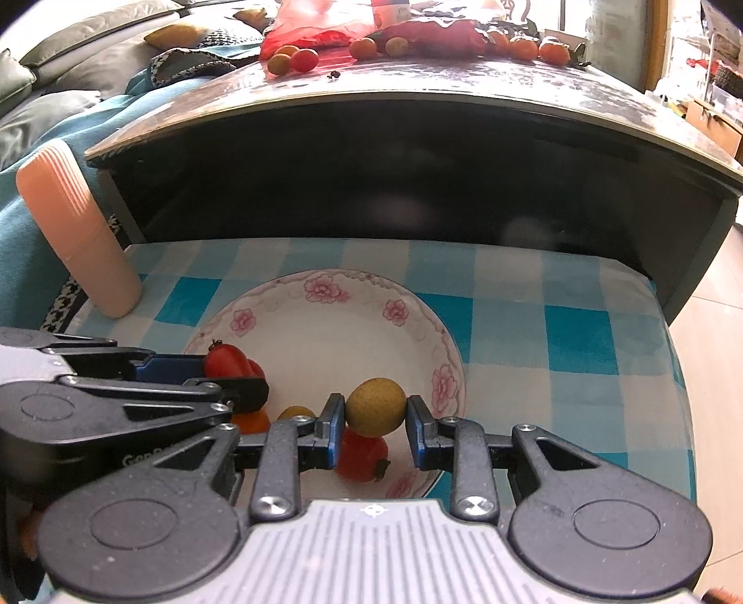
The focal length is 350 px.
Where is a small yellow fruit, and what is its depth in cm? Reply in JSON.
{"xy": [375, 407], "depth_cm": 13.3}
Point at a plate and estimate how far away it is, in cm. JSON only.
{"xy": [321, 332], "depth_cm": 23.9}
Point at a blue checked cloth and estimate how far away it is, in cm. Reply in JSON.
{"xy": [563, 340], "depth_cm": 22.1}
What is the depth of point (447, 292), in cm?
26.0
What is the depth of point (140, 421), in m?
0.09
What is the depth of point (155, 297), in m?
0.30
